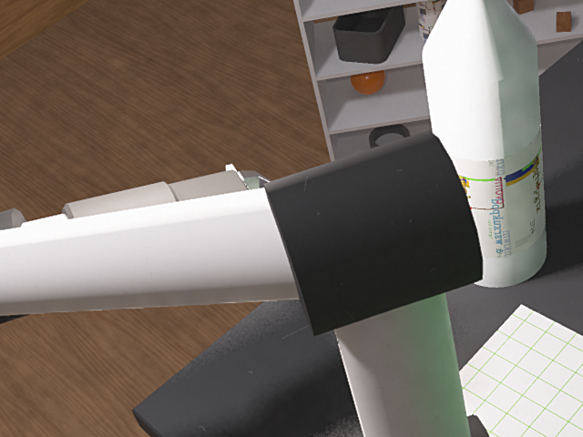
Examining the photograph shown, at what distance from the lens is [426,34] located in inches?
88.63

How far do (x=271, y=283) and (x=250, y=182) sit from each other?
33.2 centimetres

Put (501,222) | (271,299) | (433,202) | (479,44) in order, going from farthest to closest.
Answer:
(501,222) > (479,44) > (271,299) > (433,202)

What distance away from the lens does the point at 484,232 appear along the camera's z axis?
90.7 cm

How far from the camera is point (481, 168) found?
0.855 m

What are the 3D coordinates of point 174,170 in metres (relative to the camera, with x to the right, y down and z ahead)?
(-0.291, -0.119, 2.639)

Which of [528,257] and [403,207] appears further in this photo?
[528,257]

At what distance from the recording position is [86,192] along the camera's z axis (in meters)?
2.647

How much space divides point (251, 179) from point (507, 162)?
206 mm

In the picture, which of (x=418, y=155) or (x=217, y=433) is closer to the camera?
(x=418, y=155)

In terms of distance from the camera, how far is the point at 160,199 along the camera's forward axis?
0.768 meters

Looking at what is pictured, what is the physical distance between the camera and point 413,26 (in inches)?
91.57

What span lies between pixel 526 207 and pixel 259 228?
1.445 ft

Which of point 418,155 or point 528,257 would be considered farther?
point 528,257

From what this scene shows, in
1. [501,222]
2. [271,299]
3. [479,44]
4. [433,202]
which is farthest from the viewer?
[501,222]

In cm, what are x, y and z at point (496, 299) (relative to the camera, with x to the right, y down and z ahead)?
(18.2, 7.3, 94.5)

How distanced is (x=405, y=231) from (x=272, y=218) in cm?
7.4

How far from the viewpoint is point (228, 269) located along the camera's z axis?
0.527 meters

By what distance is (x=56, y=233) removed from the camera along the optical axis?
0.645m

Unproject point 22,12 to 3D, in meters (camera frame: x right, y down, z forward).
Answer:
(-0.801, -0.614, 3.156)

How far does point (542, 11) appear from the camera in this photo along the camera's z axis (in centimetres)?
227.2

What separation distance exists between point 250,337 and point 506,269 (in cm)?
23.8

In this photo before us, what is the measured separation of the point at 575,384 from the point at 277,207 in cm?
48.5
